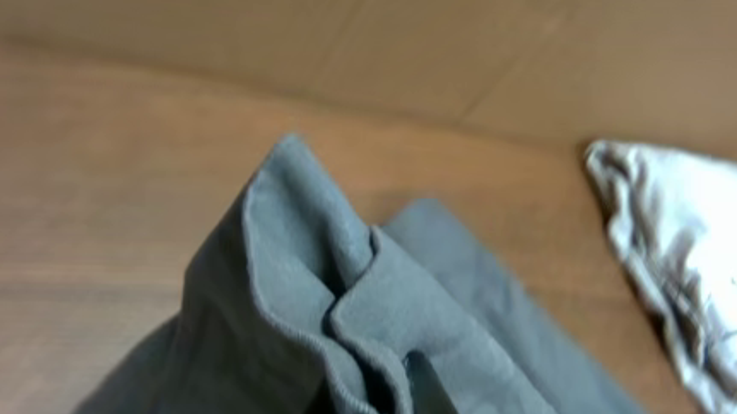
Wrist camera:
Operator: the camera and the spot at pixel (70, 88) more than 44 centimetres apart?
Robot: nope
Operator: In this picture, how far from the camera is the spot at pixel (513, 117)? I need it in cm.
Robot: The spot at pixel (513, 117) sits about 49.6 centimetres away.
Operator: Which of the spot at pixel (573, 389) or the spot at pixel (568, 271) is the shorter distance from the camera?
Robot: Should be the spot at pixel (573, 389).
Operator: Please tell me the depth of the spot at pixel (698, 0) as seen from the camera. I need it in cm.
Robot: I'd say 39.9 centimetres.
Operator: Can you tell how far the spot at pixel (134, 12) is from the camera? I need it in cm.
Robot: Maybe 33.3 centimetres.
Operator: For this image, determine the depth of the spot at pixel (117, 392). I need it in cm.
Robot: 26.7 centimetres or so.
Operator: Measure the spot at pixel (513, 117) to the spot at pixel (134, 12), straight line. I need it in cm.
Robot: Around 32.0 centimetres.
